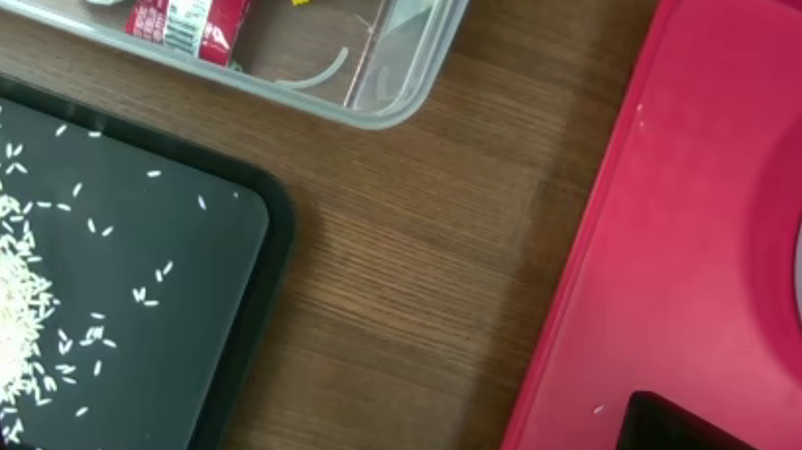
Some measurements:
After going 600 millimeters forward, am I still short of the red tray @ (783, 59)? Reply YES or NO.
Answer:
NO.
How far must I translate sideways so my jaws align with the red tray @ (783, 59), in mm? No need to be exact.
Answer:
Right: 242 millimeters.
